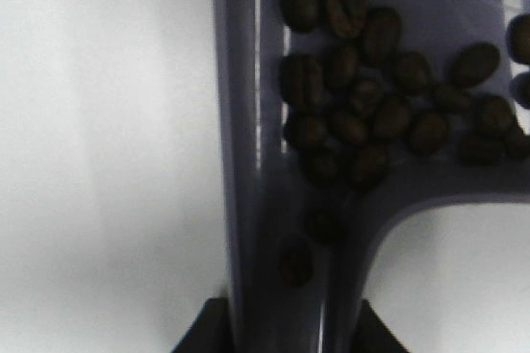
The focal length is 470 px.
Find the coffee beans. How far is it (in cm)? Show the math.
Pixel: (400, 87)
Edges: (407, 51), (416, 96)
Size in pixels = √((416 − 407)² + (96 − 51)²) = 46 px
True size ≈ 1.1 cm
Depth = focal length × true size / size in pixels = 470 × 1.1 / 46 = 11.2 cm
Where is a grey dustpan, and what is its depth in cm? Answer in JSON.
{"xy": [274, 193], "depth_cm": 12.6}
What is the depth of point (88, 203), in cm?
12.4
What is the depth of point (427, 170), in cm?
12.4
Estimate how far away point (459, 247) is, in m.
0.129
